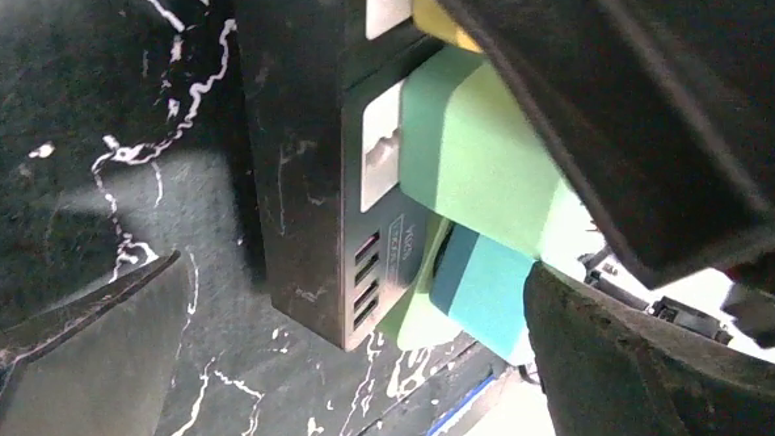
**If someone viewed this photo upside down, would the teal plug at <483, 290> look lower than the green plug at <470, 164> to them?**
no

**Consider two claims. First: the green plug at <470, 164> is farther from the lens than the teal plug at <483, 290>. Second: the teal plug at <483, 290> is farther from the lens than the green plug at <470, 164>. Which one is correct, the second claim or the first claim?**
the second claim

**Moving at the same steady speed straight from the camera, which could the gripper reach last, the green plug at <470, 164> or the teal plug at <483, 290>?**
the teal plug

